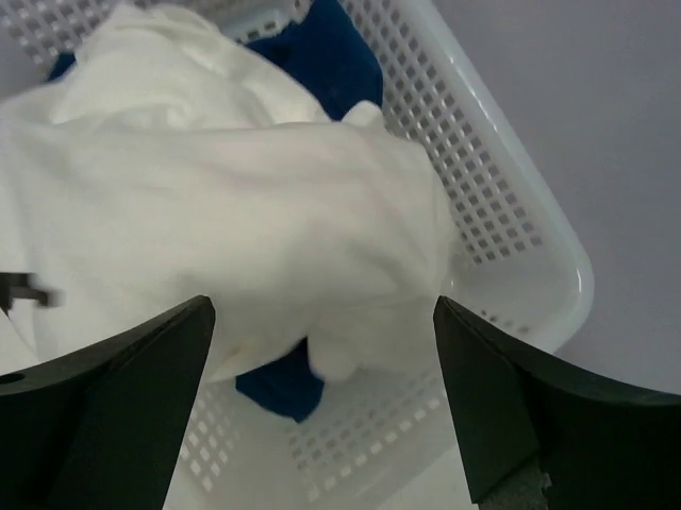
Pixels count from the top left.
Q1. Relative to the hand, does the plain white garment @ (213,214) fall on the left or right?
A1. left

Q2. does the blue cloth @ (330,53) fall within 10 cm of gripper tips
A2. no

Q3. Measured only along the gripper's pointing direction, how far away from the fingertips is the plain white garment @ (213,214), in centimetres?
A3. approximately 3.7 cm

